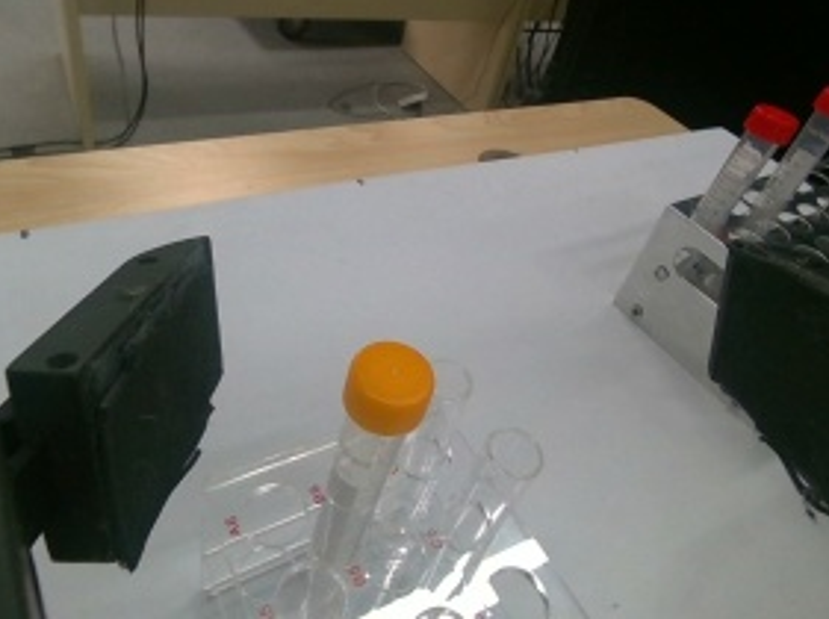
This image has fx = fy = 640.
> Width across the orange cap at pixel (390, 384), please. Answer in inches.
about 0.7 inches
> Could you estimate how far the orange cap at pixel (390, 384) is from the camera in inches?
about 5.8 inches
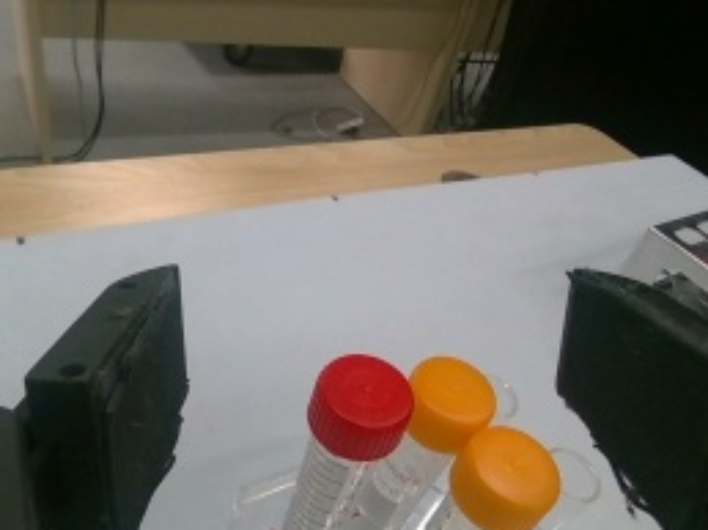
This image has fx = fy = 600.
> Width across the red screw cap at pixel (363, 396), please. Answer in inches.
about 0.8 inches
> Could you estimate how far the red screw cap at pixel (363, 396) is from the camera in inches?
about 4.8 inches
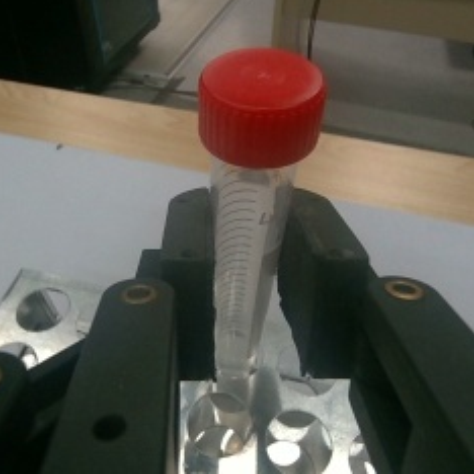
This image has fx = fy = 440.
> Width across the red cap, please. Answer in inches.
about 0.7 inches
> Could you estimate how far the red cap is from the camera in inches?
about 2.6 inches
